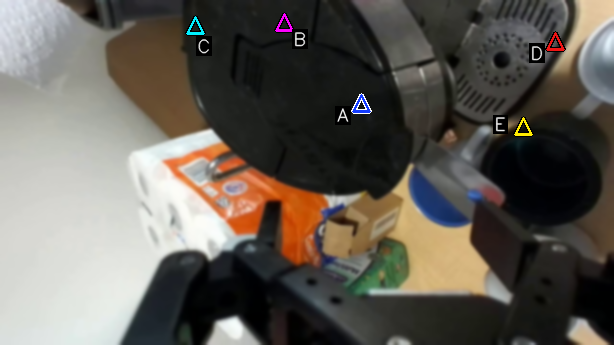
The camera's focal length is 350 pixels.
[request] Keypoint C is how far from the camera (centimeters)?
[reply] 25.2cm
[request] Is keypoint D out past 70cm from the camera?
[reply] no
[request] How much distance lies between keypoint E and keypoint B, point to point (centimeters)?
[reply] 27.6cm
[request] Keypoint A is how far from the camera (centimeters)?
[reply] 18.1cm
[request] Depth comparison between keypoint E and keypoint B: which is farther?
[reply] keypoint E
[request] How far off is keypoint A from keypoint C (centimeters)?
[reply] 14.7cm
